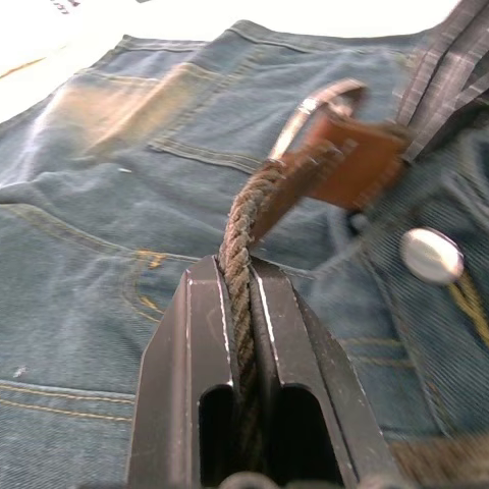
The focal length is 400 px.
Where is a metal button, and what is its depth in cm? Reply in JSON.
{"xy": [433, 257], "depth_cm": 11.5}
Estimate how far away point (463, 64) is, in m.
0.120
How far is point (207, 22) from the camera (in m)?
0.448
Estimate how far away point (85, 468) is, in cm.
14.4
